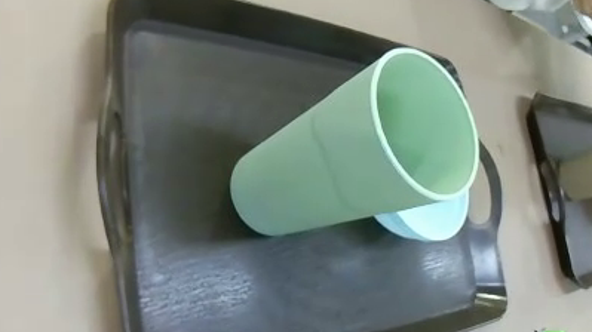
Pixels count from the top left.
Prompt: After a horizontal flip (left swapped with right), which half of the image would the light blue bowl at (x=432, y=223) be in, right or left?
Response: left

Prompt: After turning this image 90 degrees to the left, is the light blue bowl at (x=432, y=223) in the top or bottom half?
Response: top

